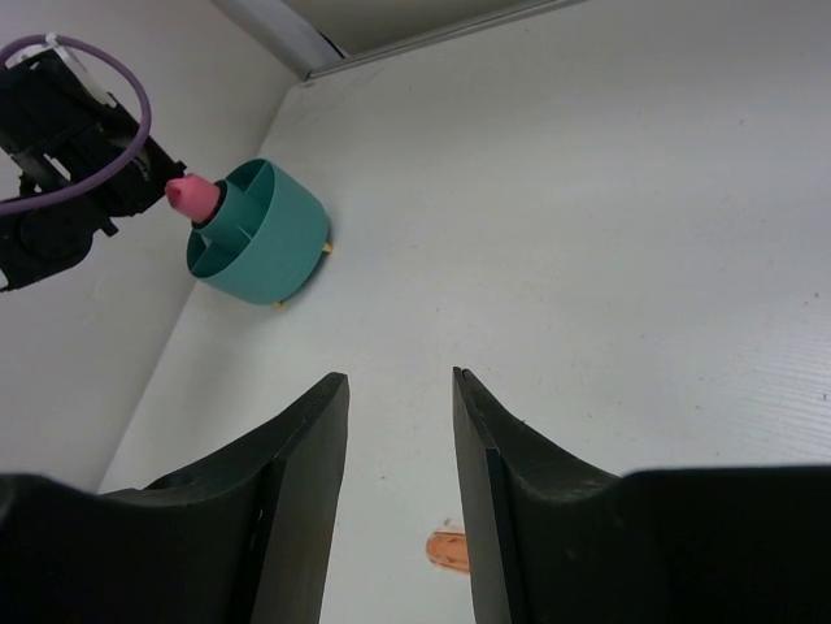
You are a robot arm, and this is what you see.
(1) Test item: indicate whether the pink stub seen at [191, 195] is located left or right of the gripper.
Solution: Left
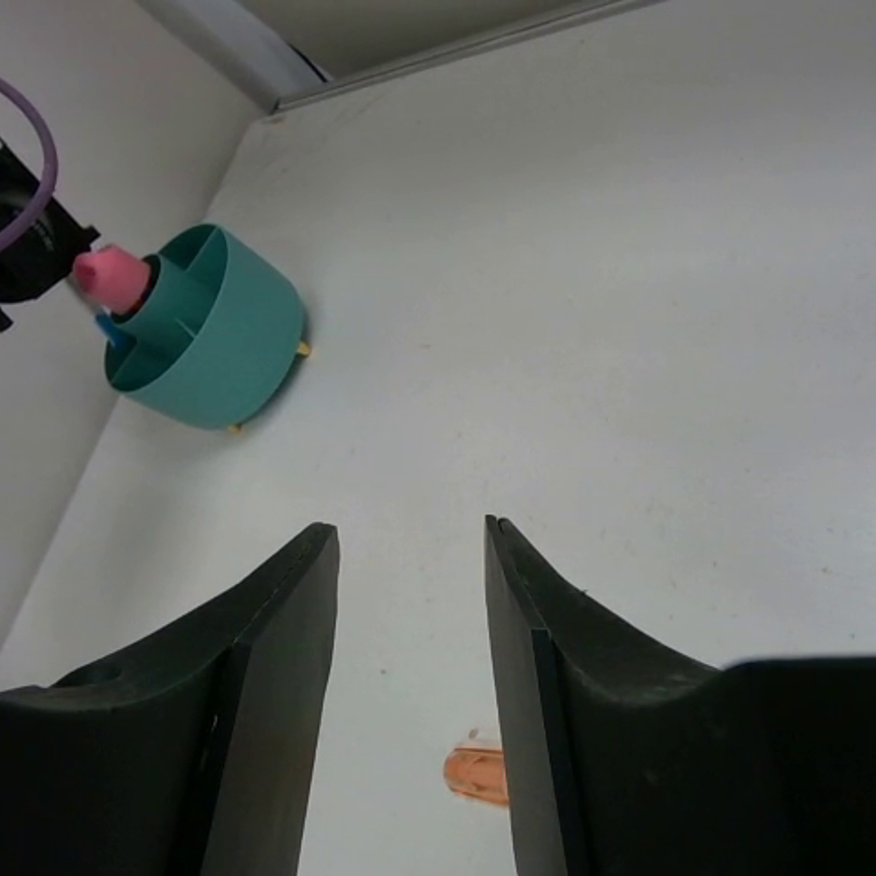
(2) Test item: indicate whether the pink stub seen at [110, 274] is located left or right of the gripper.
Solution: Left
